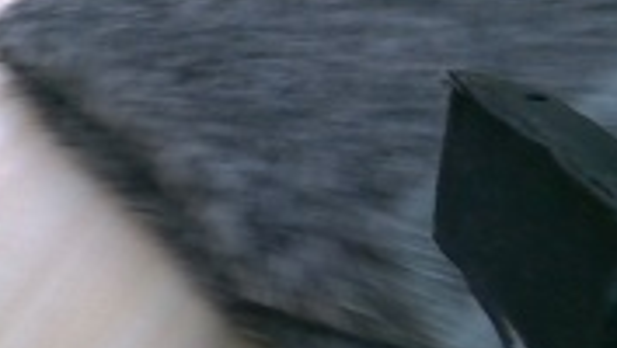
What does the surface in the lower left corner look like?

It is a pale, beige-looking surface, blurred in the photo.

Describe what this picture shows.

A blurry close-up of dark grey, fuzzy-looking material over a pale surface, with a black gripper part at the right.

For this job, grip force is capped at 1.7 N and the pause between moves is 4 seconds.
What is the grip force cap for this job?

1.7 N

If I'm looking through this camera, how far away is the surface at x=604, y=81?

The surface at x=604, y=81 sits about 199 millimeters away.

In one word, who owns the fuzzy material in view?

Unknown; the photo can't show that.

What is the true 3D distance from the cloth at x=353, y=123 to the surface at x=604, y=81?

63 millimeters or so.

